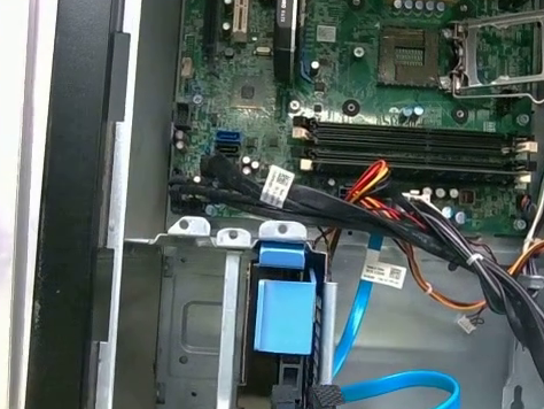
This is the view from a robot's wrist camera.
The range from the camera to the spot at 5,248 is 327 millimetres.
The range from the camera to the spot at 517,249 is 311 millimetres.
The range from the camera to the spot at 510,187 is 310 millimetres.
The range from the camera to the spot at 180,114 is 308 millimetres.
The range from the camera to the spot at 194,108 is 315 millimetres.
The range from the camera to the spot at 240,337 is 168 millimetres.
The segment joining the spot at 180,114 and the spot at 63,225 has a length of 171 millimetres.
